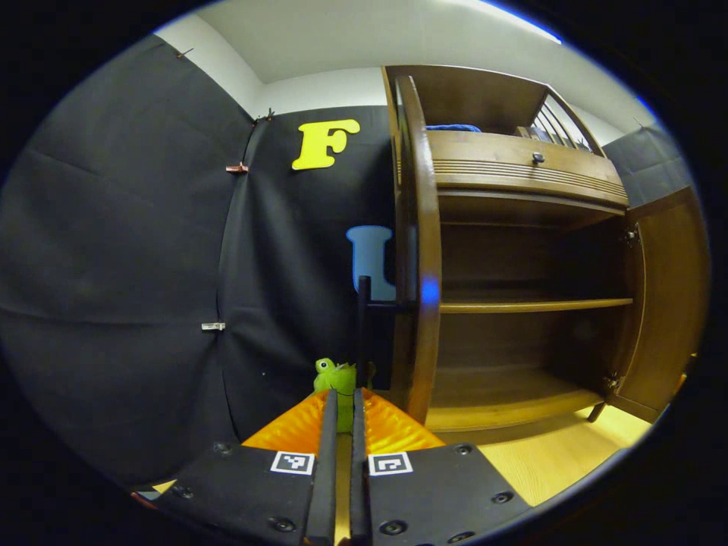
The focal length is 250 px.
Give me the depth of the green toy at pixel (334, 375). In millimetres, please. 492 millimetres
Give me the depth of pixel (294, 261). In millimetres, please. 899 millimetres
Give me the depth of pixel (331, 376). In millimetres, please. 492 millimetres
